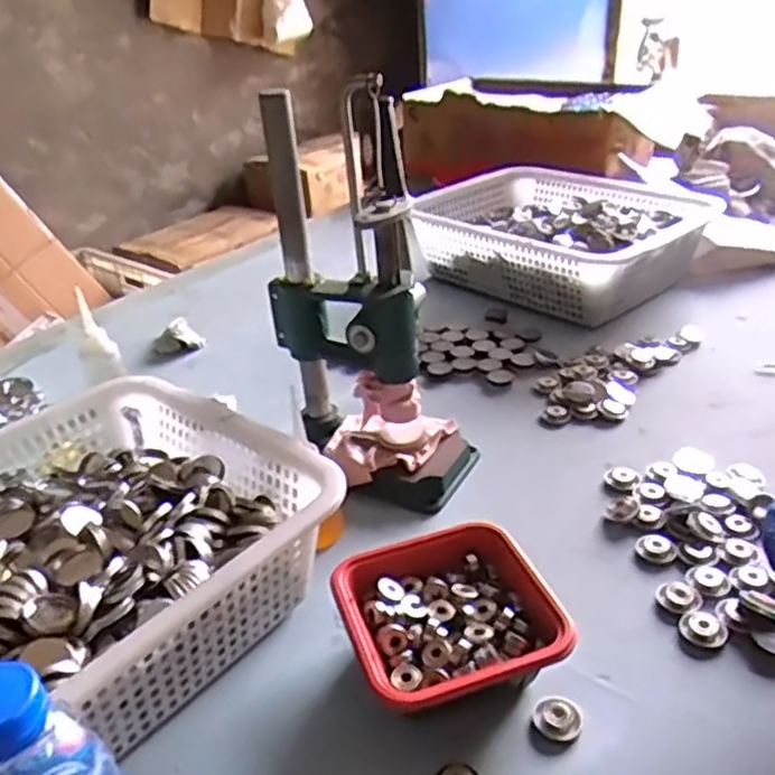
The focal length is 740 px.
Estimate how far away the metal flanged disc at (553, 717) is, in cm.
53.5
